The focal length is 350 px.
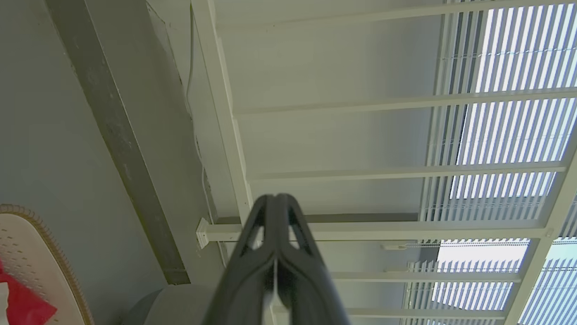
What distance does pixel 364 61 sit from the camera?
92.5cm

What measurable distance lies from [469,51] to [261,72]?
0.51 meters

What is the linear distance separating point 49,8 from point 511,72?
977 mm

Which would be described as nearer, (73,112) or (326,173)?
(73,112)

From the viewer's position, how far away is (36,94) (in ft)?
1.80

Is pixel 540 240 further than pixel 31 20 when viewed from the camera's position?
Yes

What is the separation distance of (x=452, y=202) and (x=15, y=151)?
1053 mm

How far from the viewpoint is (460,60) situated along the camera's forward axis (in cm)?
85.0

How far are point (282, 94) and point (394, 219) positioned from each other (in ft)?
1.84

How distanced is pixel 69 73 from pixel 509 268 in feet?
4.26

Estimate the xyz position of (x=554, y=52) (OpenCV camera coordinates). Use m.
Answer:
(0.600, -0.248, 0.821)

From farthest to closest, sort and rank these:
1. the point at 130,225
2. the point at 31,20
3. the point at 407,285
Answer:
the point at 407,285, the point at 130,225, the point at 31,20

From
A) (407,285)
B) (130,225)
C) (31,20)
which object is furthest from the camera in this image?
(407,285)

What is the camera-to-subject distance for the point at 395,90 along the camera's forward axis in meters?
0.96

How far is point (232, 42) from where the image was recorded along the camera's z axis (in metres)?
0.91

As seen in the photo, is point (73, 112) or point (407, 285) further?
point (407, 285)

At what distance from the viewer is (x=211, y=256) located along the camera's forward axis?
1.13m

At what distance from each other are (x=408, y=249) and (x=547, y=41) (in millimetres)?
657

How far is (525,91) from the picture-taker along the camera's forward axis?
828mm

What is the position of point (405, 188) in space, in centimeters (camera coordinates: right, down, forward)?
(36.3, 8.3, 110.4)

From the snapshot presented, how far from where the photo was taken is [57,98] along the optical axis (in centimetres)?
59.5

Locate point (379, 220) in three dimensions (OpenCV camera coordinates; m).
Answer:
(0.302, 0.194, 1.169)

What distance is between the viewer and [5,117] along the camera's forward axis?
0.49 meters
